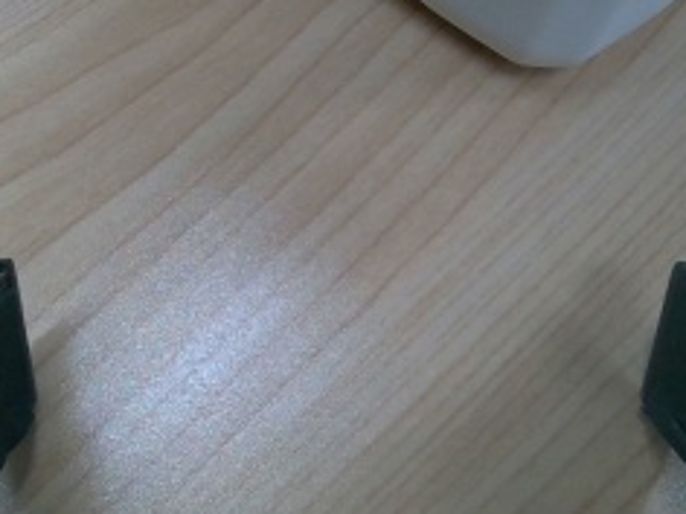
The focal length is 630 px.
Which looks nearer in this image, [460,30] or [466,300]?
[466,300]

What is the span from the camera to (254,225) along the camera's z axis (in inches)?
4.33

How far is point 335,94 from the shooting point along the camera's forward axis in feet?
0.406

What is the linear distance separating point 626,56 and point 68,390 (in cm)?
12.4

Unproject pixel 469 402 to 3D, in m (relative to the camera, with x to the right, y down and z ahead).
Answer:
(0.020, 0.023, 0.100)

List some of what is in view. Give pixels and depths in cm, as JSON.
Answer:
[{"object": "box", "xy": [556, 1], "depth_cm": 10.9}]

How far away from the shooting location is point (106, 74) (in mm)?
121

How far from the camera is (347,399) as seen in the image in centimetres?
9.8

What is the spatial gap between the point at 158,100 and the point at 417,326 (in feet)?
0.212

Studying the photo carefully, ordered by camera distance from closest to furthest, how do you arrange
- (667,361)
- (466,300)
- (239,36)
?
(667,361)
(466,300)
(239,36)

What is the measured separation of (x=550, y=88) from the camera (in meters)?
0.129

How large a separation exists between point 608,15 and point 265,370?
0.082 m

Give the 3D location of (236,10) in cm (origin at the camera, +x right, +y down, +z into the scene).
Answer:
(-2.2, -5.0, 13.1)

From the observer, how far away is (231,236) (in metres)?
0.109

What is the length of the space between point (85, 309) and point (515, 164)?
81 mm

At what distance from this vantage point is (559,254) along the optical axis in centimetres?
11.3

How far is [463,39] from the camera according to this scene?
13.3 cm

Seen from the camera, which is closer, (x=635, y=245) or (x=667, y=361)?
(x=667, y=361)
